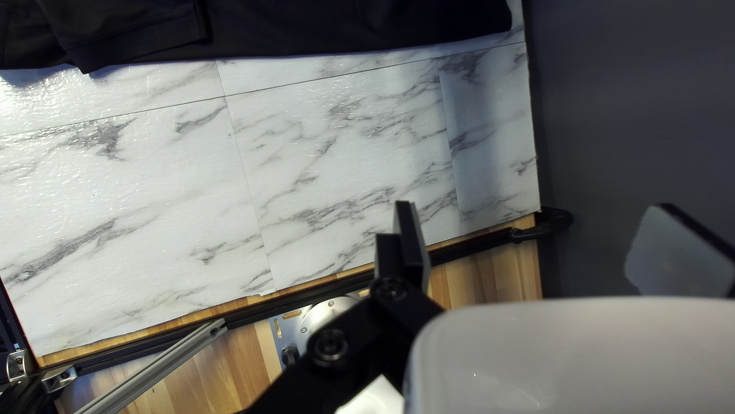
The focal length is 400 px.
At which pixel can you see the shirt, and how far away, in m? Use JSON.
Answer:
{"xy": [306, 26], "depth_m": 0.524}

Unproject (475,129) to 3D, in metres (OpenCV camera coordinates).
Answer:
(0.186, -0.124, 0.626)

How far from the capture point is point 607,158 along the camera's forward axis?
589mm

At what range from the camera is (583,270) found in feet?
2.249

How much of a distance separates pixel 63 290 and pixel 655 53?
0.789 m

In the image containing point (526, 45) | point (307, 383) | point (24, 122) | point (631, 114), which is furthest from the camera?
point (526, 45)

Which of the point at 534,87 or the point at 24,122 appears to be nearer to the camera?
the point at 24,122

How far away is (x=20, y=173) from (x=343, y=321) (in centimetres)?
53.8

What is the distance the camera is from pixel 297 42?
20.70 inches

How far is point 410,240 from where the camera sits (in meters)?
0.120

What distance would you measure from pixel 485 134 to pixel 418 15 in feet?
0.669

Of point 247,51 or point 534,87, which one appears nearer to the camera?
point 247,51

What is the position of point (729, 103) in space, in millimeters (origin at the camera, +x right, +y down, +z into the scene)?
(408, -116, 441)

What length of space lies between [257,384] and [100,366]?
208 millimetres

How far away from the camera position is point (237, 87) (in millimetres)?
520

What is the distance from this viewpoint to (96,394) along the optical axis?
1.780 feet

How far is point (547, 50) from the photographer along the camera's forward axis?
2.047 ft

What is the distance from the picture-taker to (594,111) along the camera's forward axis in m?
0.587
